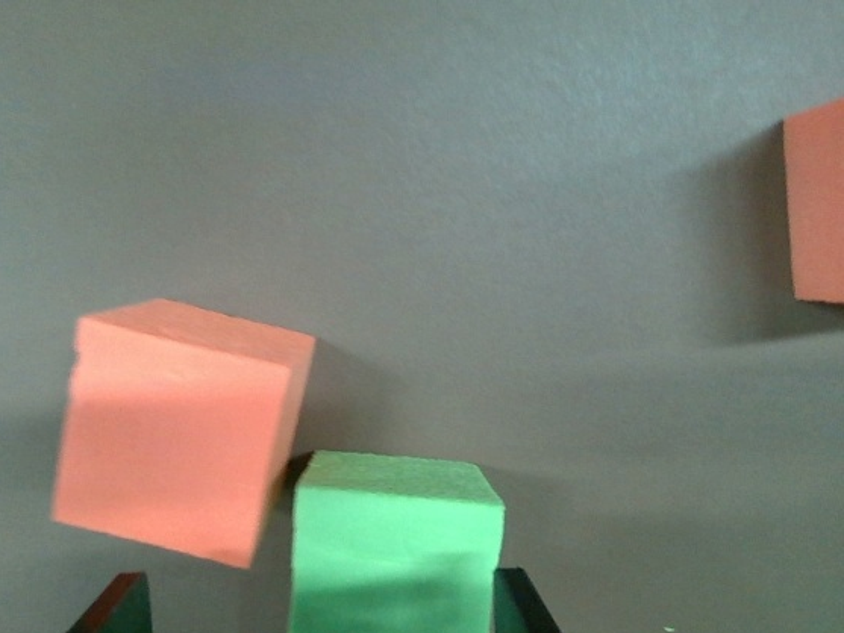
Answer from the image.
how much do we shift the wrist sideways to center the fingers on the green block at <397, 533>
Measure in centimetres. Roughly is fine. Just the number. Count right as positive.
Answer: 2
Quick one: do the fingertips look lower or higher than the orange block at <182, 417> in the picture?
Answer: lower
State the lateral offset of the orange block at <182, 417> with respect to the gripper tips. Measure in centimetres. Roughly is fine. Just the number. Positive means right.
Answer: -4
